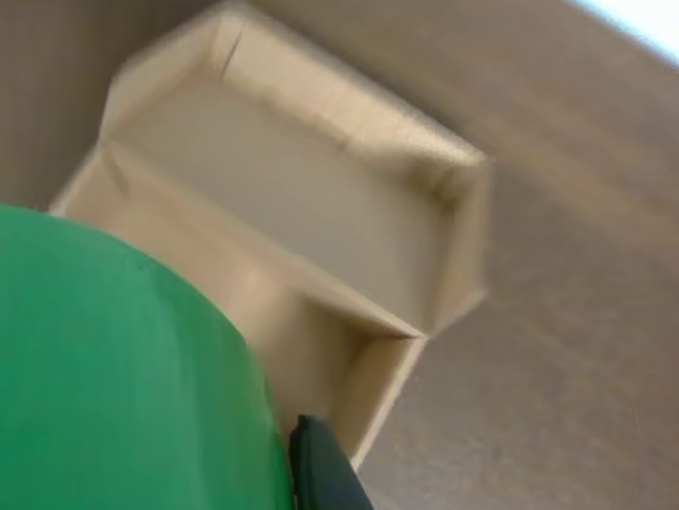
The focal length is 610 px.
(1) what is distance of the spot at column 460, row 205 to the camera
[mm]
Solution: 413mm
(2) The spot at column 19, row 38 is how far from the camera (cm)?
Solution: 38.5cm
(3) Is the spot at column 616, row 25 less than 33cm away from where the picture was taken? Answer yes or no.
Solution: no
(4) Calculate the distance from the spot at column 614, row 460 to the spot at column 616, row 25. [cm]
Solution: 32.0cm
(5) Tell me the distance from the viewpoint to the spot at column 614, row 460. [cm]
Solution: 43.7cm
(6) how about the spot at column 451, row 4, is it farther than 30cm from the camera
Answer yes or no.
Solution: yes
